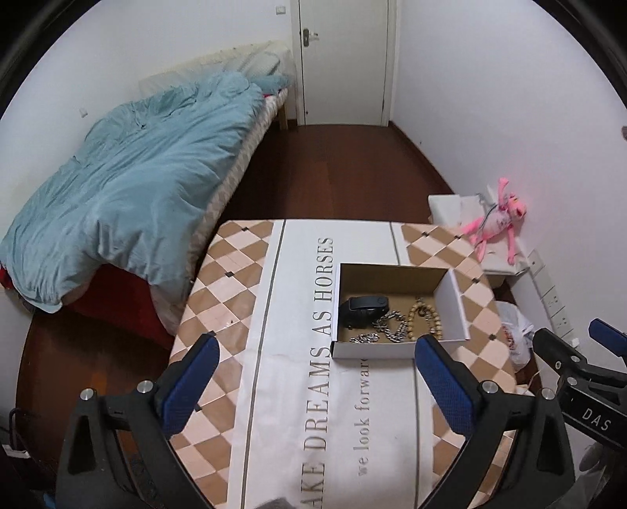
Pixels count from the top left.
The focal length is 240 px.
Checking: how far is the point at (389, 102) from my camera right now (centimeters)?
Roughly 191.5 centimeters.
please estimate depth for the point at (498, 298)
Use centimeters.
Maybe 80.6 centimeters.
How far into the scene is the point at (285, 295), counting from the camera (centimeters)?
Somewhere near 39.3 centimeters.
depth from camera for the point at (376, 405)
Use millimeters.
It's 278 millimeters away.
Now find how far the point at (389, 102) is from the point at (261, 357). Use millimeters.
It's about 2517 millimeters.
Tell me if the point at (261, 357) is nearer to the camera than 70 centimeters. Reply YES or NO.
YES
